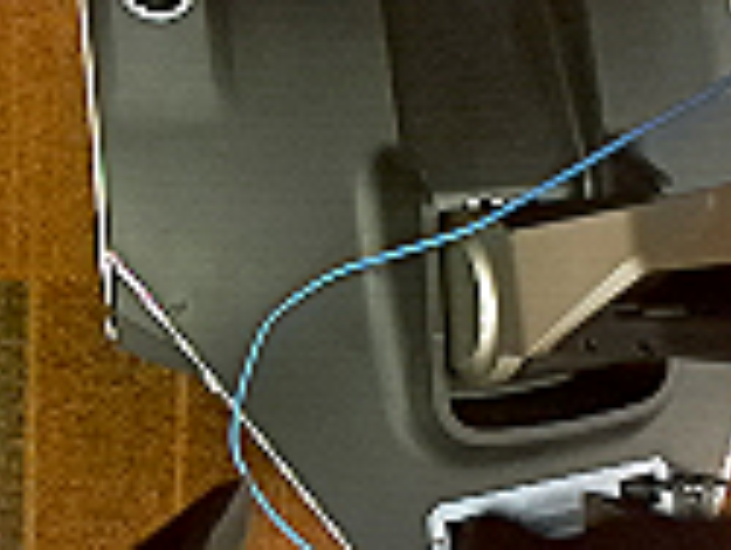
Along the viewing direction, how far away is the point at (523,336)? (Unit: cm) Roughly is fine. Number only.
32

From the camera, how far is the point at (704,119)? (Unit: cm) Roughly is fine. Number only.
51

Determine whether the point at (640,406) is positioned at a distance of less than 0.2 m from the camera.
No.

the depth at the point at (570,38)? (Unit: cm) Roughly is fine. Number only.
49

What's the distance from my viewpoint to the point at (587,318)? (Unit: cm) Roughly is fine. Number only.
30

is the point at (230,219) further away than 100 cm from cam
No.

